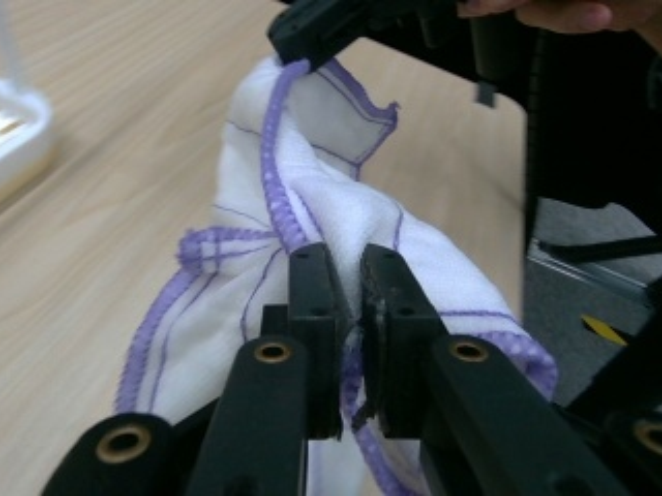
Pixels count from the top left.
In this image, the depth of pixel column 56, row 191 is roughly 0.244 metres.
As far as I can tell, pixel column 48, row 25 is 0.339 metres from the camera.
From pixel column 56, row 191 to pixel column 596, row 362 it is 1.253 metres.
The camera sees pixel column 363, row 244 at a depth of 0.123 metres.
From the lens, pixel column 596, row 362 is about 1.144 metres away.
In terms of distance to the camera, between pixel column 334, row 302 and pixel column 162, row 207 the larger belongs to pixel column 162, row 207.
The camera depth at pixel column 298, row 315 is 0.077 metres.
